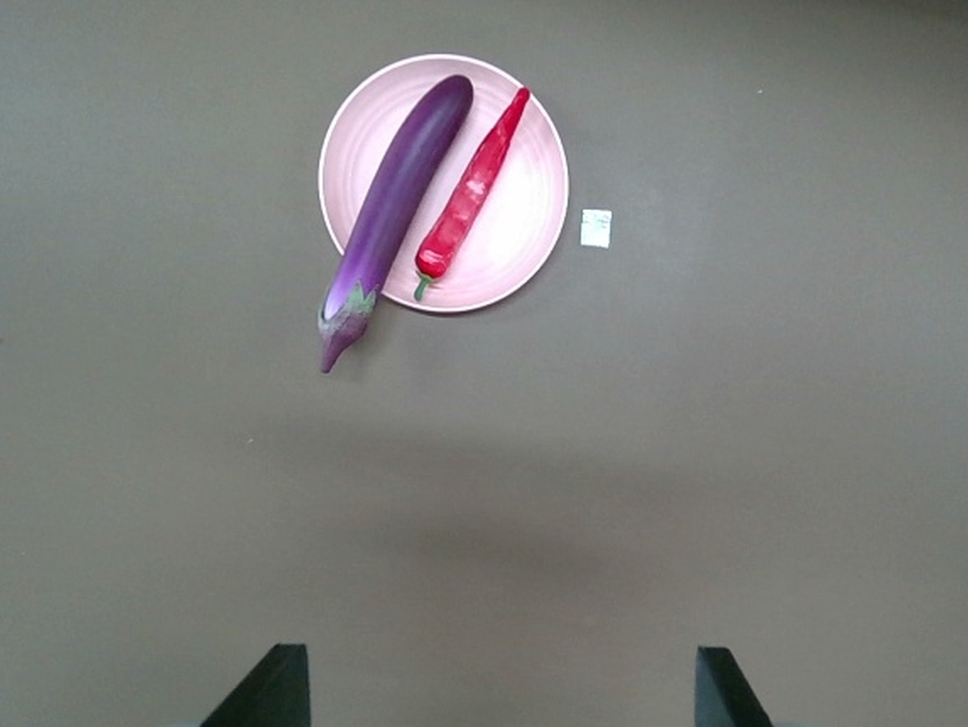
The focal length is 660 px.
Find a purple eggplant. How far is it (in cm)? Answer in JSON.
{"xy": [423, 142], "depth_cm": 50.0}
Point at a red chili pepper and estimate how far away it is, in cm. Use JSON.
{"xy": [436, 252], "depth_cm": 52.1}
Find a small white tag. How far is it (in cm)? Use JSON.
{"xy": [595, 220], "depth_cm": 54.8}
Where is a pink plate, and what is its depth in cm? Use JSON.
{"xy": [512, 237], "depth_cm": 54.3}
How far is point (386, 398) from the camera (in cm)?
56.4
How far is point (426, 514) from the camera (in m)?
0.58
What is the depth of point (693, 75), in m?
0.53
